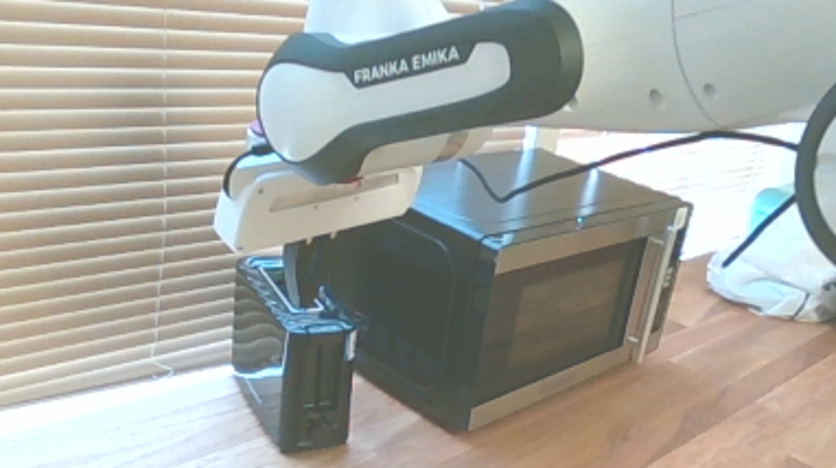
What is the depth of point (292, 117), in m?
0.560
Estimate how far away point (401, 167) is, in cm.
62.2
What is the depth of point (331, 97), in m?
0.542
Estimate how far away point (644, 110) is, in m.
0.466
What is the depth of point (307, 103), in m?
0.551
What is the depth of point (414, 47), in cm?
49.7
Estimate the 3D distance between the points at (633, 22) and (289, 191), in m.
0.367
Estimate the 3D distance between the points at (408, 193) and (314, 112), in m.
0.283
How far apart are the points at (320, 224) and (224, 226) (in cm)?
8.9
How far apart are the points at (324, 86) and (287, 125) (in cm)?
4.0
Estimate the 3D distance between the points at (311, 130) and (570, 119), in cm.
17.5
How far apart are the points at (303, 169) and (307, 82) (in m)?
0.059
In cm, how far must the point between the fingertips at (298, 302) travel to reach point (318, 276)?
4.2
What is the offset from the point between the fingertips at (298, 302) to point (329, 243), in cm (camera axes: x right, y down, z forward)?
3.8, -5.2, -4.6
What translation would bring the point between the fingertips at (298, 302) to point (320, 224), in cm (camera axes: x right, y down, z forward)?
3.7, -6.5, -8.4
